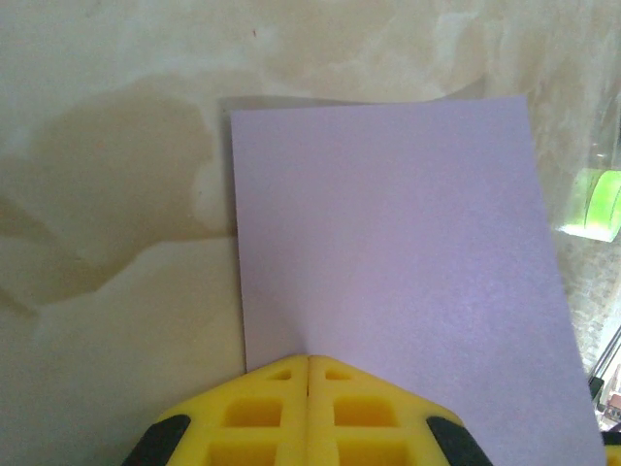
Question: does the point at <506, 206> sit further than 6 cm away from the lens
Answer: Yes.

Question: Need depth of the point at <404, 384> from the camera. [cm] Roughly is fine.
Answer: It's 10 cm away.

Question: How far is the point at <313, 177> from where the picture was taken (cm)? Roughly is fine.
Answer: Depth: 8 cm.

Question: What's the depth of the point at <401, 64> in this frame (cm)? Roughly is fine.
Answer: Close to 9 cm.

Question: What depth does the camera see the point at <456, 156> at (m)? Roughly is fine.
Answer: About 0.11 m from the camera.

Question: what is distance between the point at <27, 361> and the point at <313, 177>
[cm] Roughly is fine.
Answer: Best guess: 6 cm.

